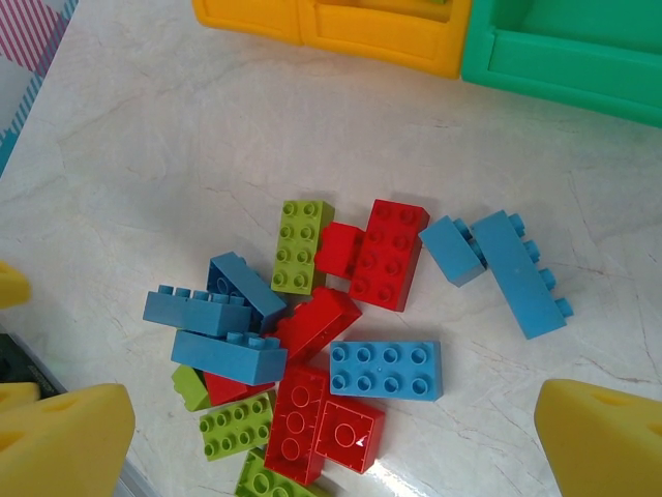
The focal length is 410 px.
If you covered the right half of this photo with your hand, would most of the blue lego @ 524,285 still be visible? no
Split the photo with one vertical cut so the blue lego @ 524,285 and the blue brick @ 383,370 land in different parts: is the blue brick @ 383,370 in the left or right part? left
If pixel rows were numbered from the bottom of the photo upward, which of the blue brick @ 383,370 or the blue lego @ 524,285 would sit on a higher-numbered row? the blue lego
